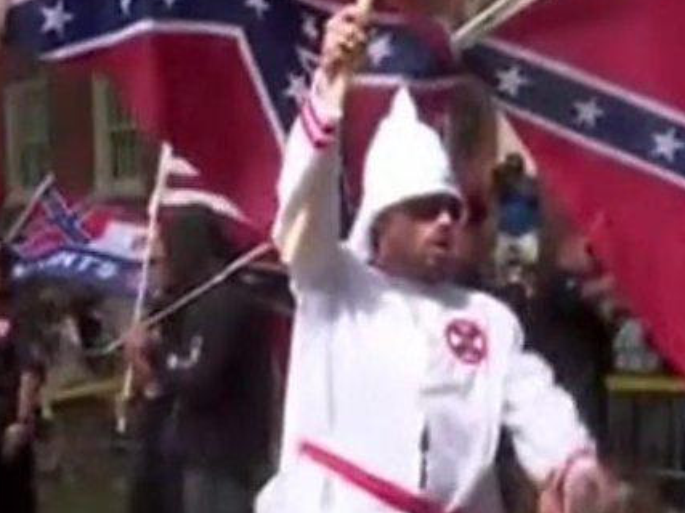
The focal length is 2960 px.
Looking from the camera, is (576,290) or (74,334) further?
(74,334)

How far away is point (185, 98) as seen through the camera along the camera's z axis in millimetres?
7624

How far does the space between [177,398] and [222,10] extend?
3056 millimetres

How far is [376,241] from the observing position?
21.1 feet

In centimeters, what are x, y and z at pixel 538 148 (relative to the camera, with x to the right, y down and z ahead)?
(48, -27, 733)

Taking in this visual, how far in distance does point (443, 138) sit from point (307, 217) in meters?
1.49

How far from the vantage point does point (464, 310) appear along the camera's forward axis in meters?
6.28

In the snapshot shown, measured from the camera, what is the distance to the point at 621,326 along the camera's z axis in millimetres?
15067

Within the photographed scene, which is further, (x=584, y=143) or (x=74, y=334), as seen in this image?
(x=74, y=334)

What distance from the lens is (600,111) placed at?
733 cm

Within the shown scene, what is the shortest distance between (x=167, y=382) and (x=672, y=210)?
12.4 ft

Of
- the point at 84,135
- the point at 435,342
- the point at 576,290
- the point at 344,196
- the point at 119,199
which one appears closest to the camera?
the point at 435,342

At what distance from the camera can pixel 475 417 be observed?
623cm

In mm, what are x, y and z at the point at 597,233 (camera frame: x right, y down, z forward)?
(622, -57, 7231)

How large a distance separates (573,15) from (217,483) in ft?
10.7

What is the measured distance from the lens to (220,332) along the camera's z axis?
1019cm

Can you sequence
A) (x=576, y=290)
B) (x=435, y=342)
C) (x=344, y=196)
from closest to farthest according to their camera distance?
(x=435, y=342) → (x=344, y=196) → (x=576, y=290)

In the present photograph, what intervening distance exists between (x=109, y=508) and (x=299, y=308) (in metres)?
11.3

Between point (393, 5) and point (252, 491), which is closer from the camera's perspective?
point (393, 5)

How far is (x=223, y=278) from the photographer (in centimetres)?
986

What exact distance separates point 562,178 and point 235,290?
10.1ft

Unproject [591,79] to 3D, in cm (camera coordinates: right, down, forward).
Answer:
(62, -44, 737)

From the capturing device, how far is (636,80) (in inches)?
289
